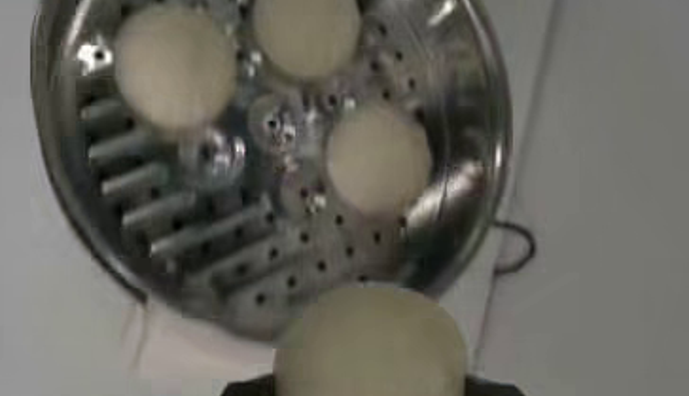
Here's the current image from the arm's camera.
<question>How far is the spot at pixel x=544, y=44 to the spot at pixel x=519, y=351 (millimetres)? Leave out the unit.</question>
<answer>357</answer>
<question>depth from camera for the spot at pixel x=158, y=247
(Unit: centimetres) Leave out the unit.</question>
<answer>40.9</answer>
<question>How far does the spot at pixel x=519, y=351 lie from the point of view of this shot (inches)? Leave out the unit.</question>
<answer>25.0</answer>
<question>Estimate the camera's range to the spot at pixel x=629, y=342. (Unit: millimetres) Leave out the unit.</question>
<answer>700</answer>
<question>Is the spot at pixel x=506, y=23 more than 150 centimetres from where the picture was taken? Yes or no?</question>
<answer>no</answer>
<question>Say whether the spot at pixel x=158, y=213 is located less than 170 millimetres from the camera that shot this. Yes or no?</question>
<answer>no</answer>
